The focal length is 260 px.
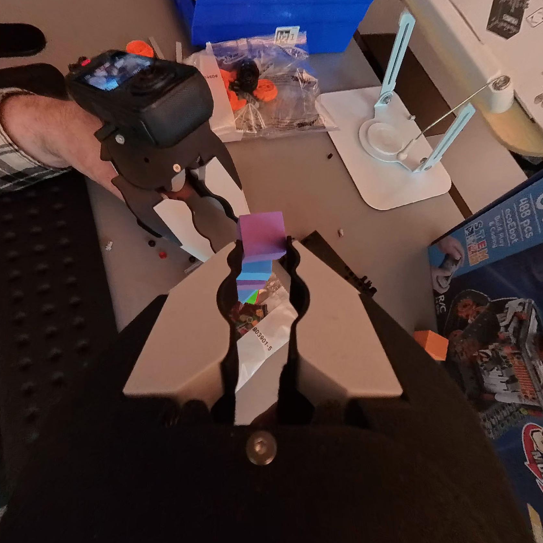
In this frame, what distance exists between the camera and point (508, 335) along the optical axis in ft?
0.808

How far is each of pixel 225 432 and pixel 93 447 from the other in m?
0.027

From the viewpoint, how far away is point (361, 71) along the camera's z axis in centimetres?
47.2

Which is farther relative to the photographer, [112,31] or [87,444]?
[112,31]

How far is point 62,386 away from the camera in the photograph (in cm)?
22.7

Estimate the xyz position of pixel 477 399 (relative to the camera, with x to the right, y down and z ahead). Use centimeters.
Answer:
(20.5, 12.8, 26.9)

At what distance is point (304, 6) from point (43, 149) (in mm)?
406

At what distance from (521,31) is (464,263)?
213 millimetres

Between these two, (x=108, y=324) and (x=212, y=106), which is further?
(x=108, y=324)

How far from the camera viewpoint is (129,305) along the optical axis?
27.6 centimetres

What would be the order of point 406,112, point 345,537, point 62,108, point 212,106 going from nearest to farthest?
point 345,537, point 212,106, point 62,108, point 406,112

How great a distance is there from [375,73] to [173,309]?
1.928 feet

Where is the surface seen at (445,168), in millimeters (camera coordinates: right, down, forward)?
(286, -170, 437)

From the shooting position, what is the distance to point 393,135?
1.374ft

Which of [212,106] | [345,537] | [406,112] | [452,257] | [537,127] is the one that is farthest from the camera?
[406,112]

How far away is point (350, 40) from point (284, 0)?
16.2 cm

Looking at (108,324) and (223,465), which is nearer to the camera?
(223,465)

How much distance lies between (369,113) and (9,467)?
60.7 cm

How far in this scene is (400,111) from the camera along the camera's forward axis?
1.478ft

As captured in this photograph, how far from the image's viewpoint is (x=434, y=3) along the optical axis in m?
0.248

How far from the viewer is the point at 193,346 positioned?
0.241 feet

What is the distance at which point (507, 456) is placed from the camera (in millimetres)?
234

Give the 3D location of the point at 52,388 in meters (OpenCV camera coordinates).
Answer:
(-0.194, 0.103, 0.225)
